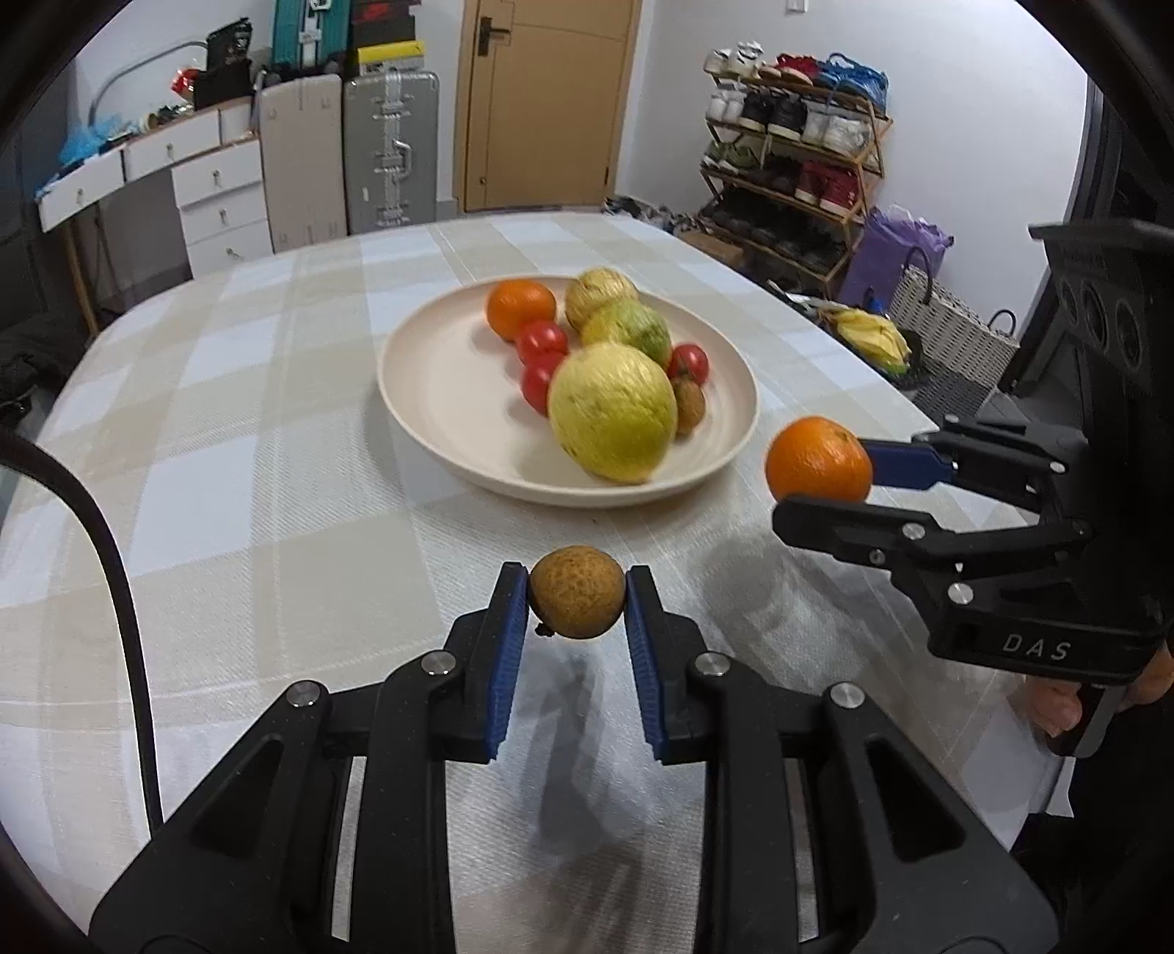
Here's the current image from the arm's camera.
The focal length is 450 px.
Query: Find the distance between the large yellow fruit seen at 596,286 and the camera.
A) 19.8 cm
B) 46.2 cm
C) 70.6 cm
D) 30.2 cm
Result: D
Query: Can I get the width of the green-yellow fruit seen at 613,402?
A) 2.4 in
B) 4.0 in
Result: A
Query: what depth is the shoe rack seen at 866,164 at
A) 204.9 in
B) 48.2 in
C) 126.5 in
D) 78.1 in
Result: B
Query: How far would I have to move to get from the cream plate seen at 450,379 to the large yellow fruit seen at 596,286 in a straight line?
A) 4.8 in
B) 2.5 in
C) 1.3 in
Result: A
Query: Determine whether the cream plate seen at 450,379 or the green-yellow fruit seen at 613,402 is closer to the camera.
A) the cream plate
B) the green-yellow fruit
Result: B
